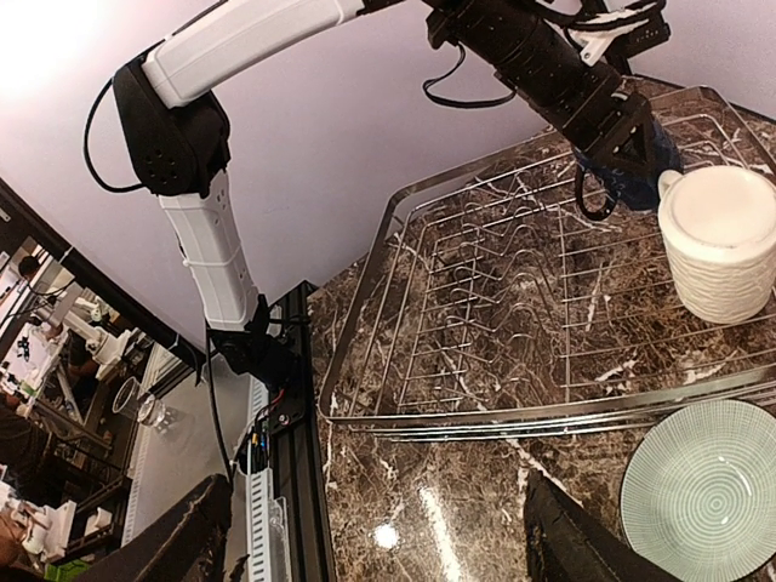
Which side edge, right or left, could the dark blue mug seen at (x=637, y=190) reach with the shorter sideways trip? Answer: right
Of the gripper's left or right sides in the wrist camera view, which one lacks the cream mug seen at (x=718, y=209)? Answer: left
Which way should the camera pan to push the cream mug seen at (x=718, y=209) out of the frame as quickly as possible: left or right? Answer: left
